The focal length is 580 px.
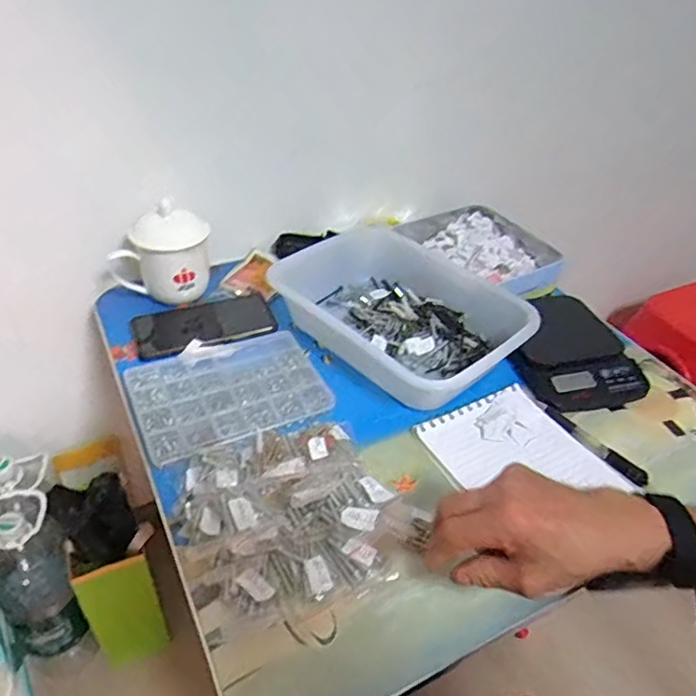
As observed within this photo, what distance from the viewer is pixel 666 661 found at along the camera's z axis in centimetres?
87.3

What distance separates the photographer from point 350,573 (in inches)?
18.70

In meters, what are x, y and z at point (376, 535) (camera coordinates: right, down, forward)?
(0.024, 0.161, 0.497)

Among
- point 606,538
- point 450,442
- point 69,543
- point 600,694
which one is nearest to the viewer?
point 606,538

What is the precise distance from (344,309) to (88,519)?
0.427m

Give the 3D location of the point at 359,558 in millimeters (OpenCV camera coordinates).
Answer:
(10, 175, 483)

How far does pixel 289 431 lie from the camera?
1.976ft

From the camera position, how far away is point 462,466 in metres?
0.580

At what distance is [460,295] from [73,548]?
1.996ft

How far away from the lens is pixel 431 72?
2.424 feet

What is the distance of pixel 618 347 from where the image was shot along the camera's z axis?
0.699 m

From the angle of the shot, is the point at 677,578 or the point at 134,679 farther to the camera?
the point at 134,679

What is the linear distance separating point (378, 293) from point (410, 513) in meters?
0.358

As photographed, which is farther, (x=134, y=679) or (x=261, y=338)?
(x=134, y=679)

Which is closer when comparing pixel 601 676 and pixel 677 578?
pixel 677 578

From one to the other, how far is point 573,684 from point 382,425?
61.0 centimetres

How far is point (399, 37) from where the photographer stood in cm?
68.8

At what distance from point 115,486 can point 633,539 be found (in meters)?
0.677

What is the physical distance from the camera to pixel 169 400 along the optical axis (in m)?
0.605

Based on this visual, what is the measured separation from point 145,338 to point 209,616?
1.501 ft

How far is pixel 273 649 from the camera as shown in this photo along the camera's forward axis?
1.416 feet

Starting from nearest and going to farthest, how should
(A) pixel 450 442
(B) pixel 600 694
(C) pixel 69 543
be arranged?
(A) pixel 450 442 → (C) pixel 69 543 → (B) pixel 600 694

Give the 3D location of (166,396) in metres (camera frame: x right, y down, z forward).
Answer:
(-0.188, 0.050, 0.609)
